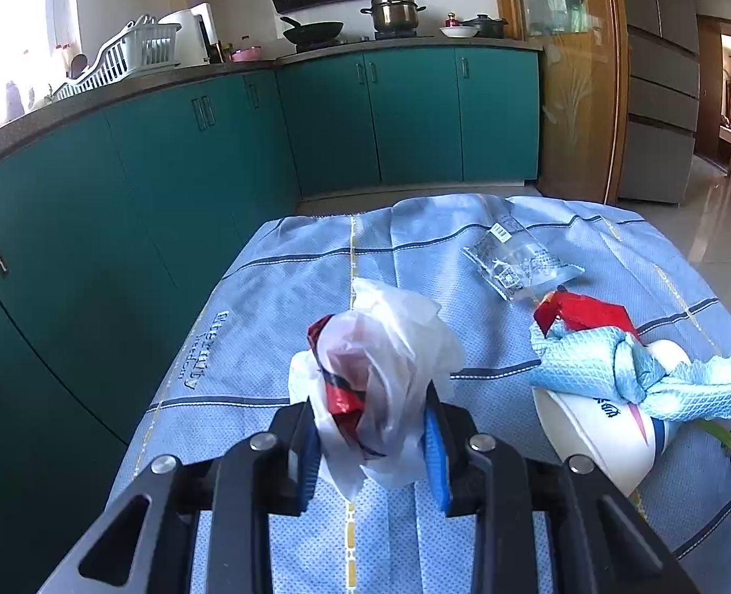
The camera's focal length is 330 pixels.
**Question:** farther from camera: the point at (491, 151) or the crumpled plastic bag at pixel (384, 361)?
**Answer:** The point at (491, 151).

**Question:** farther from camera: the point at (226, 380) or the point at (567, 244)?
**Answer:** The point at (567, 244).

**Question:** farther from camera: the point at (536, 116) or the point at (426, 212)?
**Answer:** The point at (536, 116).

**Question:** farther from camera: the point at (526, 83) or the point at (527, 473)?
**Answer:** The point at (526, 83).

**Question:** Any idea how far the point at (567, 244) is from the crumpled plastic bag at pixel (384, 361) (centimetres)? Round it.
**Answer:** 30 cm.

